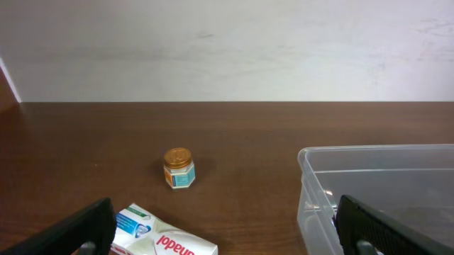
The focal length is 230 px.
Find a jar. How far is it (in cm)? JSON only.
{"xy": [179, 163], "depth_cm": 32.4}
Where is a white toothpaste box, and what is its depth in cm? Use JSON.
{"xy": [147, 236], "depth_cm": 23.9}
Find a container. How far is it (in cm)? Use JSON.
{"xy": [398, 176], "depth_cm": 28.9}
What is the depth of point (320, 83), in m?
0.610
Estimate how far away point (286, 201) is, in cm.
32.5
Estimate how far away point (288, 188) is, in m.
0.347
